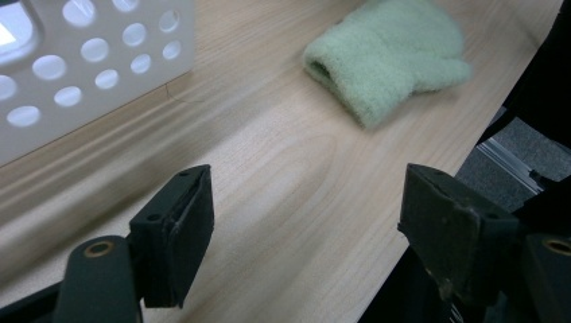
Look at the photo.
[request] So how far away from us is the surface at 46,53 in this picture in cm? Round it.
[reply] about 9 centimetres
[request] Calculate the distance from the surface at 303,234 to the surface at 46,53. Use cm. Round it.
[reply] about 11 centimetres
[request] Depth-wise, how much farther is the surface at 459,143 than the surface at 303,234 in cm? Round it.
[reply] about 5 centimetres
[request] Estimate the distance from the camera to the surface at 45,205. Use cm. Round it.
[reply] about 11 centimetres
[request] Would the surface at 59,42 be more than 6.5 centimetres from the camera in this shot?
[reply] yes
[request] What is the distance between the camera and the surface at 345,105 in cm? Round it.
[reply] about 17 centimetres
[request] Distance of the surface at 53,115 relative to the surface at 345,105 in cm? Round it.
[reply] about 14 centimetres
